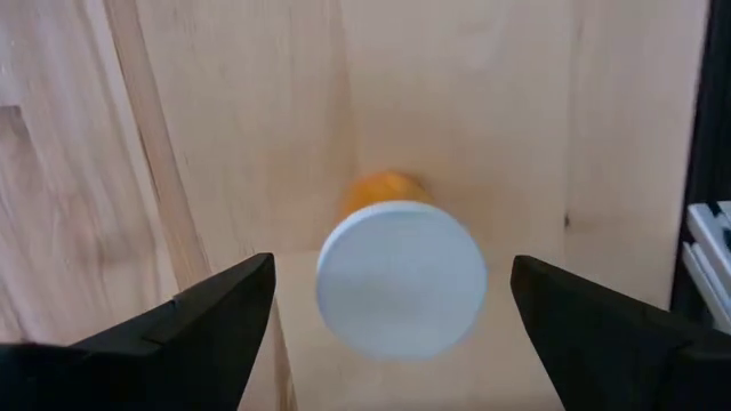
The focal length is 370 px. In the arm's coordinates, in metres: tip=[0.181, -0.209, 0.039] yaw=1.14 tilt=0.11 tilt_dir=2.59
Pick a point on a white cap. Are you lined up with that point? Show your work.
White cap: at (399, 284)
Where the gripper would land: (401, 272)
Offset right in the picture ≈ -0.003 m
Offset up in the picture ≈ 0.006 m (as if seen from straight overhead; perspective puts the point's pixel below the landing spot)
Picture right, in the arm's axes = (cos(yaw), sin(yaw)) = (cos(1.14), sin(1.14)) = (0.418, 0.909)
Picture up, in the arm's axes = (-sin(yaw), cos(yaw)) = (-0.909, 0.418)
Move = offset right × picture right + offset up × picture up = -0.003 × (0.418, 0.909) + 0.006 × (-0.909, 0.418) = (-0.007, 0.000) m
Goal = tip + move = (0.181, -0.209) + (-0.007, 0.000) = (0.174, -0.209) m
Distance to move = √((-0.007)² + 0.000²) = 0.007 m
Lined up (within 0.02 m)? 0.007 < 0.02, so yes
